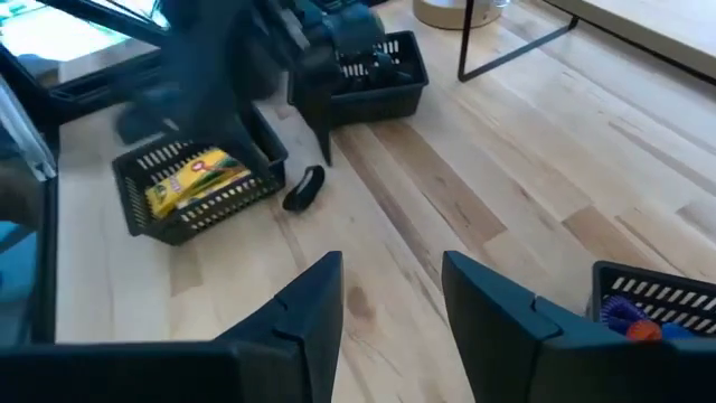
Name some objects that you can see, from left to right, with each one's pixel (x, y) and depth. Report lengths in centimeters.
1. yellow crayon box: [213, 166]; 37.2 cm
2. black plastic basket: [368, 104]; 40.6 cm
3. blue toy: [618, 312]; 25.4 cm
4. black plastic basket: [663, 298]; 25.1 cm

